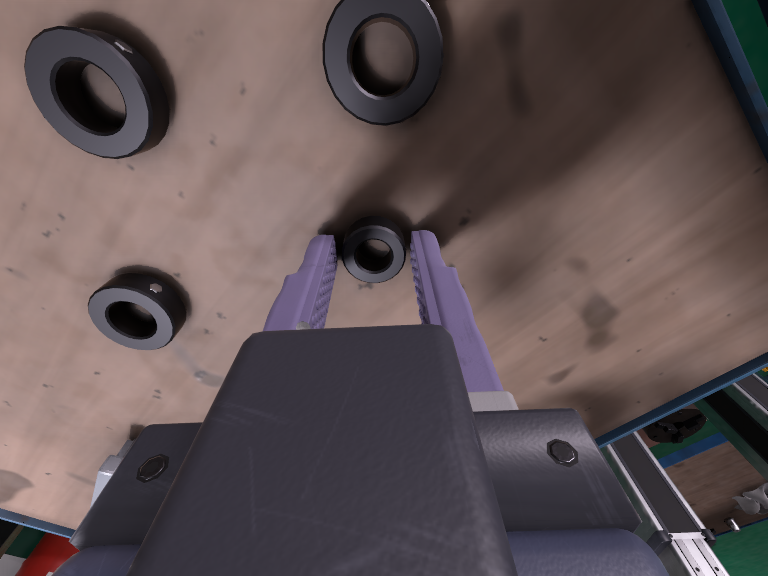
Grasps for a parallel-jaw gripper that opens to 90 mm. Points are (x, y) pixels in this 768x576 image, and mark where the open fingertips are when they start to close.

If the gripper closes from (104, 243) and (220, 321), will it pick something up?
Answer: No

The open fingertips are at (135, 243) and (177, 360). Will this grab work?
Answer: Yes

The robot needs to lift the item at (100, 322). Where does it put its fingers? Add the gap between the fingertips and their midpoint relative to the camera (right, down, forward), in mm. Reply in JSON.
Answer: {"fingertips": [[84, 267], [196, 341]], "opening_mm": 64, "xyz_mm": [-129, 10, 184]}

